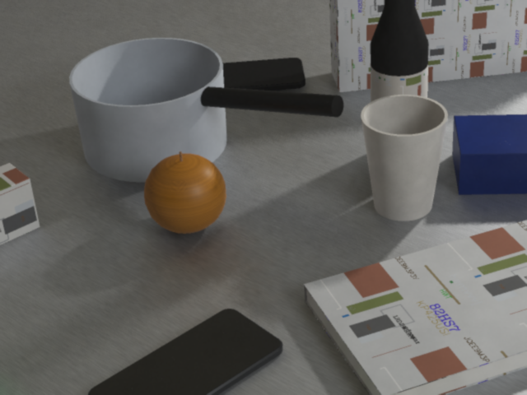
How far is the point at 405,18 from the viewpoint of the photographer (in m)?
1.092

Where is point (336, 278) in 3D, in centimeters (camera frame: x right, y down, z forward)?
(6.6, 7.4, 99.1)

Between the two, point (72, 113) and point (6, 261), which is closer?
point (6, 261)

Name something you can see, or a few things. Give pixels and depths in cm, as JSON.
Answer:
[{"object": "cup", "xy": [403, 155], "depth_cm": 104.3}]

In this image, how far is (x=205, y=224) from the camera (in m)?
1.077

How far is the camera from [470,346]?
90.3cm

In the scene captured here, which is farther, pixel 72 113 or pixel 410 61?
pixel 72 113

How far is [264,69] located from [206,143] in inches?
8.87

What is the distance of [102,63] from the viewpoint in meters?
1.264

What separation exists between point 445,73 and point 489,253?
1.279 ft

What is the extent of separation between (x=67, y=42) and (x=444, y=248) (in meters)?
0.710

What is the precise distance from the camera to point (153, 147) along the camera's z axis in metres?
1.164

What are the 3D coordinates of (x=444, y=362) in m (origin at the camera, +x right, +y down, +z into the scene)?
(0.148, 0.135, 0.888)

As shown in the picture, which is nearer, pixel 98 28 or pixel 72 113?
pixel 72 113

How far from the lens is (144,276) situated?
41.13 inches

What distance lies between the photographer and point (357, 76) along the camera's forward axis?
132.7 cm

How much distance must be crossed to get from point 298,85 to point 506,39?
26.0 cm

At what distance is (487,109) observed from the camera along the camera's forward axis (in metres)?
1.279
